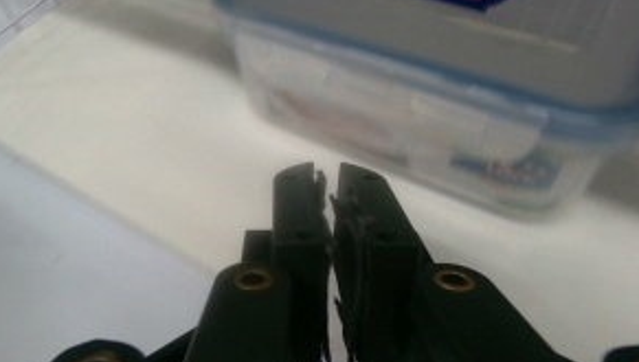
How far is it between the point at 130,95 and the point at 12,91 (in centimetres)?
5.7

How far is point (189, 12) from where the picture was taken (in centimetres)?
22.5

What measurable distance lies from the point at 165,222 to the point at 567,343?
121mm

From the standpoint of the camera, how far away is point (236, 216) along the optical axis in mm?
156

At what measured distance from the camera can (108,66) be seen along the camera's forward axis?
205 mm

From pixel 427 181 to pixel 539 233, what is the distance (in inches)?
1.40

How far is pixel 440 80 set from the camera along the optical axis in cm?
11.8

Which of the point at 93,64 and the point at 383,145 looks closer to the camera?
the point at 383,145

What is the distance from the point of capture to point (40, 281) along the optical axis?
0.159 metres

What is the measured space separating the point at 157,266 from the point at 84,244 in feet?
0.102

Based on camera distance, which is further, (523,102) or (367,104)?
(367,104)

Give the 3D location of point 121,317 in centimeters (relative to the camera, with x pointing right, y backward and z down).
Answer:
(-6.5, -15.1, 4.5)

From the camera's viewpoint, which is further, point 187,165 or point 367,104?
point 187,165

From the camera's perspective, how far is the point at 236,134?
0.582 feet

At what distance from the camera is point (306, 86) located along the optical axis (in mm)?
145

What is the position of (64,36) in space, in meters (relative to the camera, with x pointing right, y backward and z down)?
(-0.123, -0.220, -0.070)

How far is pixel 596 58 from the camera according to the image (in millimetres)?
116

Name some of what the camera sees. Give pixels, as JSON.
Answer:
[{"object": "clear lidded food box", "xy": [473, 42]}]
